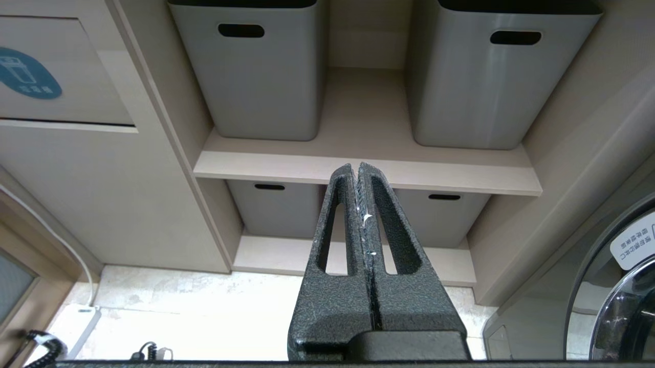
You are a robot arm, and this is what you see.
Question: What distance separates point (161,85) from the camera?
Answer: The camera is 20.9 inches from point (161,85).

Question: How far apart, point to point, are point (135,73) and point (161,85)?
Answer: About 2.0 inches.

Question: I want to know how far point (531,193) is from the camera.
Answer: About 25.2 inches from the camera.

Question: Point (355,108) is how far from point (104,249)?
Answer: roughly 30.4 inches

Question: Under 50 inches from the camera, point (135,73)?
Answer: Yes

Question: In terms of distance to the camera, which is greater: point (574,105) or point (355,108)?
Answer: It's point (355,108).

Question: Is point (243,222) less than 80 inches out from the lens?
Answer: Yes

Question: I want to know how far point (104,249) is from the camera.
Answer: I'd say 35.2 inches.

